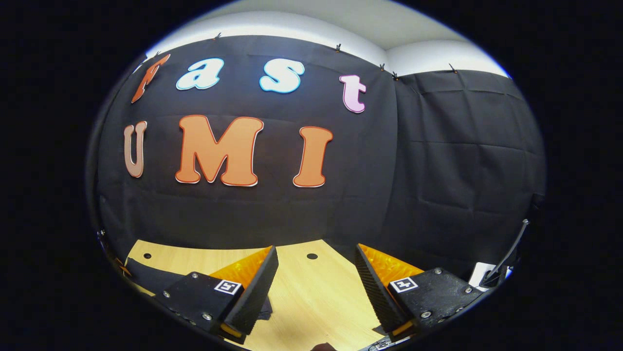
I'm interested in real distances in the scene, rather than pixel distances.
line length the spot at 349,196 to the spot at 371,214 ... 0.245 m.
the spot at 194,170 z distance from camera ... 0.459 m.
the spot at 399,82 distance from viewpoint ... 0.766 m.
the spot at 349,196 z distance from camera ... 0.808 m.
